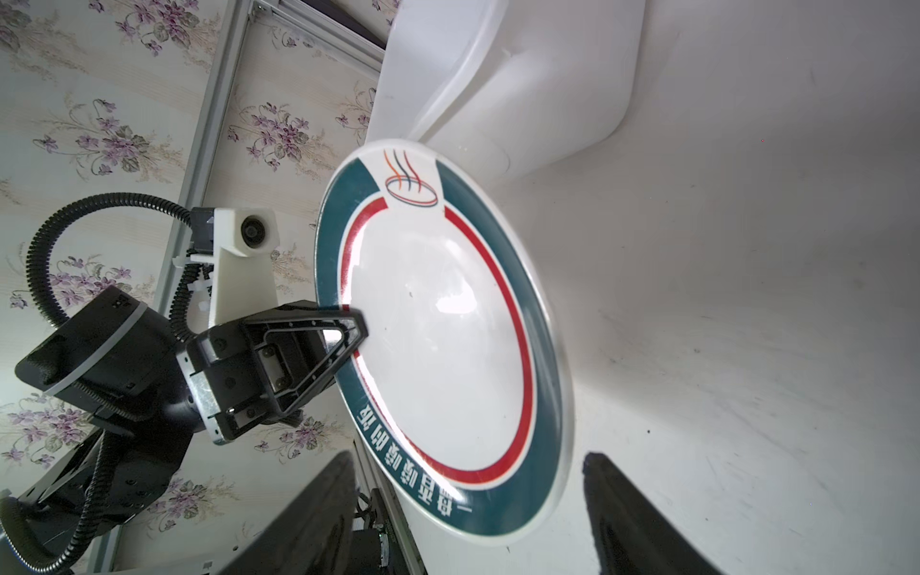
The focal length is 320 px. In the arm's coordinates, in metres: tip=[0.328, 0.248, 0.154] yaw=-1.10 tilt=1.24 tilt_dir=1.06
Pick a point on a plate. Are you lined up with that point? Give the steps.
Plate: at (455, 384)
Spot straight below the gripper: (546, 467)
Offset right in the image ≈ -0.057 m
Offset up in the image ≈ 0.034 m
Image right, in the arm's axes = (cos(yaw), sin(yaw)) = (cos(-1.10), sin(-1.10)) = (0.454, -0.891)
Image up, in the arm's axes = (-sin(yaw), cos(yaw)) = (0.891, 0.454)
Move = offset right × image right + offset up × image up = -0.057 × (0.454, -0.891) + 0.034 × (0.891, 0.454) = (0.004, 0.066) m
Goal = tip + move = (0.328, 0.248) + (0.004, 0.066) = (0.332, 0.314) m
Length of the move = √(0.004² + 0.066²) = 0.066 m
Lined up (within 0.02 m)? 0.066 ≥ 0.02, so no
